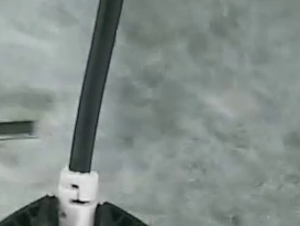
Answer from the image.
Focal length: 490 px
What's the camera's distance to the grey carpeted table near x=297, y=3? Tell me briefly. About 5.6 inches.
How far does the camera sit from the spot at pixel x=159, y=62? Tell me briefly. It's 5.8 inches away.
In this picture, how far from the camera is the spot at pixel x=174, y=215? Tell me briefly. It's roughly 6.7 inches from the lens.
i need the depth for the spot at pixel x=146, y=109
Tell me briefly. About 6.1 inches.
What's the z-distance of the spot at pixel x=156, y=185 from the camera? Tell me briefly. It's 6.5 inches away.
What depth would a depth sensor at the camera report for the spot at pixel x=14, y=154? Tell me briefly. 6.3 inches.
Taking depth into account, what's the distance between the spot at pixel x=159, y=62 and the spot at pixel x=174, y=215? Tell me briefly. Just about 2.2 inches.
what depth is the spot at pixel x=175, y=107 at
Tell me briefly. Looks like 6.1 inches.
